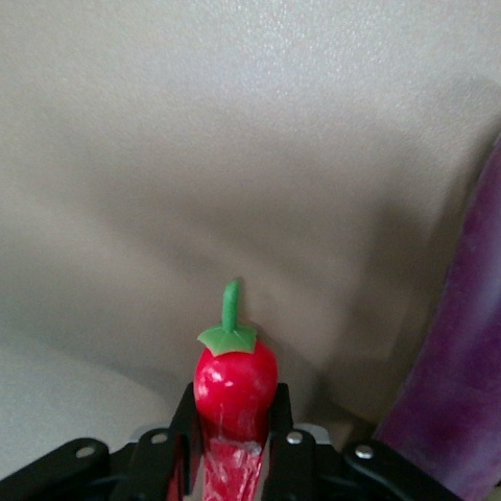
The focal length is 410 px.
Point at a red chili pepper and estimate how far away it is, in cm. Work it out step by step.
Position in the image: (236, 370)
Endpoints: (194, 390), (275, 390)
Size in the image = 275 - 194 = 81 px
Real size ≈ 2.8 cm
Distance from the camera = focal length × real size / size in the image = 410 × 2.8 / 81 = 14.2 cm
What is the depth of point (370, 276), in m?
0.14
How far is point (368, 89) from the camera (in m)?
0.12
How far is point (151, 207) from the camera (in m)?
0.14
